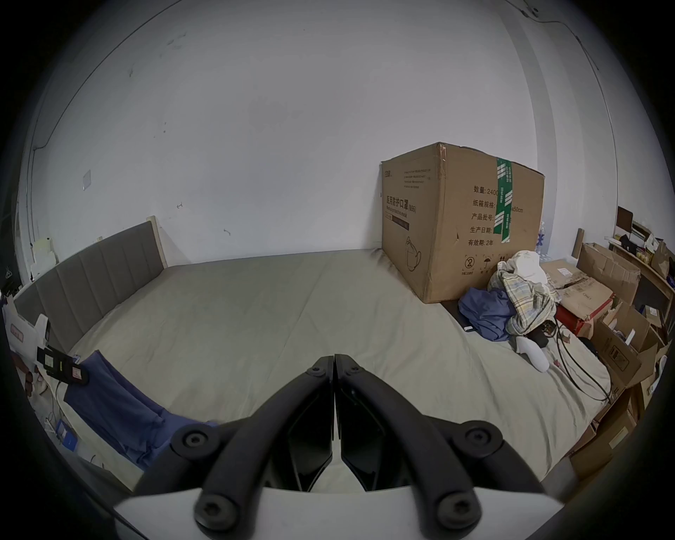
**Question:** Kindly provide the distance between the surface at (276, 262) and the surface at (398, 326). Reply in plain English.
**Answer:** Somewhere around 28.2 in.

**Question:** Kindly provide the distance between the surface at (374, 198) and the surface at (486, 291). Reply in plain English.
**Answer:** Somewhere around 30.5 in.

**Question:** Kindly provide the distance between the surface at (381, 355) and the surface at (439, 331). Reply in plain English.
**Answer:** Somewhere around 7.3 in.

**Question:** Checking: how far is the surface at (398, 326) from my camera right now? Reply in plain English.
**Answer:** The surface at (398, 326) sits about 20.5 in away.

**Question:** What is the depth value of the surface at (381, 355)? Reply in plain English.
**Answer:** Around 17.0 in.

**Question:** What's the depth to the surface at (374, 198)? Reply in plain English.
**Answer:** About 42.0 in.

